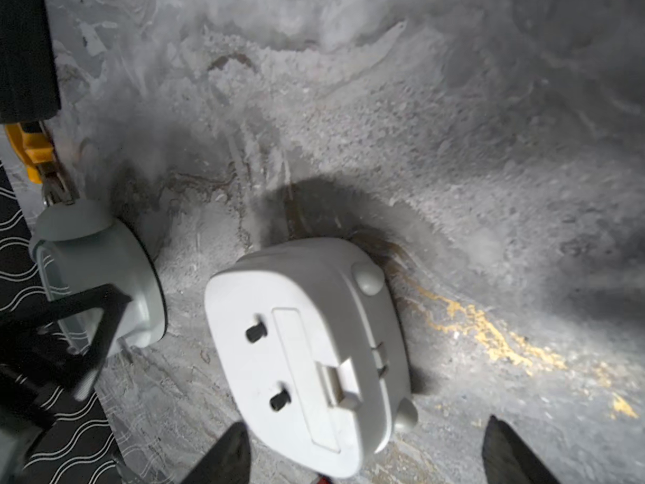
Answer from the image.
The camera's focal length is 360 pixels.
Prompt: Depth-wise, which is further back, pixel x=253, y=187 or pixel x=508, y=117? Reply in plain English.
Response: Ranking pixel x=253, y=187 and pixel x=508, y=117 by depth, the farther comes out as pixel x=253, y=187.

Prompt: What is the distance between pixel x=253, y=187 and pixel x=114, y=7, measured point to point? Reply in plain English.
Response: Straight-line distance, pixel x=253, y=187 to pixel x=114, y=7: 0.150 meters.

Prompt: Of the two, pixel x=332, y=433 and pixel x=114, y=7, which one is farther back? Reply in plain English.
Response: Between pixel x=332, y=433 and pixel x=114, y=7, the greater distance from the camera belongs to pixel x=114, y=7.

